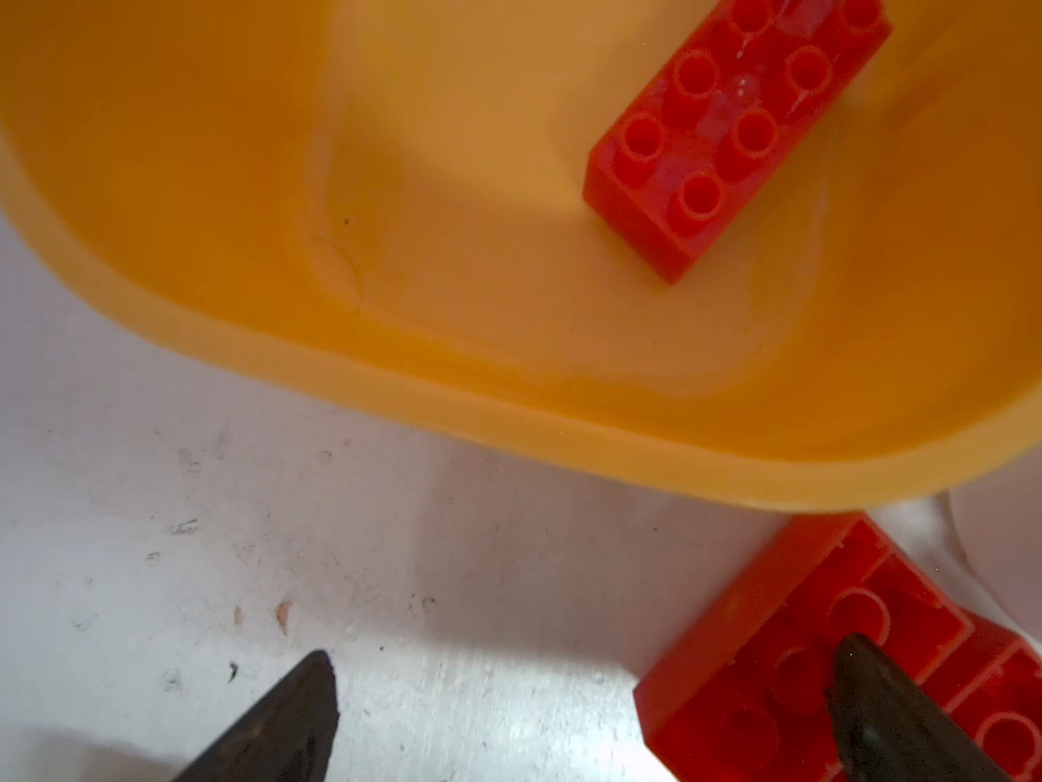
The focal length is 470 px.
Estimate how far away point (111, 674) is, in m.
0.128
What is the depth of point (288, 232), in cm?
11.7
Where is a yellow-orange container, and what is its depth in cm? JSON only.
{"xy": [294, 180], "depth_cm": 11.9}
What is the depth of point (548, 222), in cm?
12.2
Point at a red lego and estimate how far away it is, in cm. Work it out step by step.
Location: (766, 62)
Opposite edges: (675, 55), (788, 153)
Size in the image = sqrt((788 - 675)**2 + (153 - 55)**2) = 150 px
Physical size ~ 3.1 cm
Distance from the camera = focal length * physical size / size in the image = 470 * 3.1 / 150 = 9.7 cm
